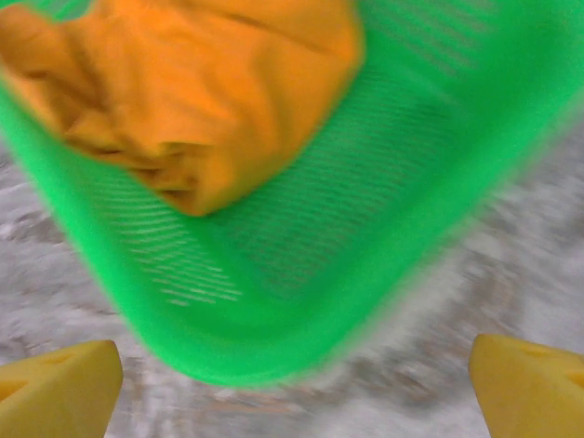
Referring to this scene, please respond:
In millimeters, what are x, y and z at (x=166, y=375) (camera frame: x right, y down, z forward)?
(-85, 106, 244)

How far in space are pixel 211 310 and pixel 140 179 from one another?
11.7 cm

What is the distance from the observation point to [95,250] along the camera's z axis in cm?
17.5

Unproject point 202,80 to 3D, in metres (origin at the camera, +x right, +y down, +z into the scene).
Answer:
(-0.061, -0.094, 0.246)

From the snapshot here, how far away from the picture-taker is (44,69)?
0.240 m

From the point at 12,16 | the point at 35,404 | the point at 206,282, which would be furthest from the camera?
the point at 12,16

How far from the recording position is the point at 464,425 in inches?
7.93

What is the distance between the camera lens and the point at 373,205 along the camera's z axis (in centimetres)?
24.5

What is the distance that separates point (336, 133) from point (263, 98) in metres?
0.060

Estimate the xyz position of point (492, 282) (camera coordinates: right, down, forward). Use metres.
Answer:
(0.123, 0.039, 0.221)

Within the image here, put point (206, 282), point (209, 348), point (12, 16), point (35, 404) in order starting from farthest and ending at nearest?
point (12, 16) > point (206, 282) > point (209, 348) > point (35, 404)

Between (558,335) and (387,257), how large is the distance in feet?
0.449

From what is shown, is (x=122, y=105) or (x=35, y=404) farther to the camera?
(x=122, y=105)

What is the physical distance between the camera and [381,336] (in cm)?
22.5

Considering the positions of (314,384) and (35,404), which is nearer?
(35,404)

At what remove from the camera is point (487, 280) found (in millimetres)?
222

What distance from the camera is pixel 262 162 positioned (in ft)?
0.807

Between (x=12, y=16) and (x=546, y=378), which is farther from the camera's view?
(x=12, y=16)

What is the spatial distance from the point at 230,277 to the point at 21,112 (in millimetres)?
160

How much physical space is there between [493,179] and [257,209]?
0.516 ft

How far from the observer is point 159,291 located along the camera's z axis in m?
0.178

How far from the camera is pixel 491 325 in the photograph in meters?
0.214

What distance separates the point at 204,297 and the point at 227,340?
4.2 cm
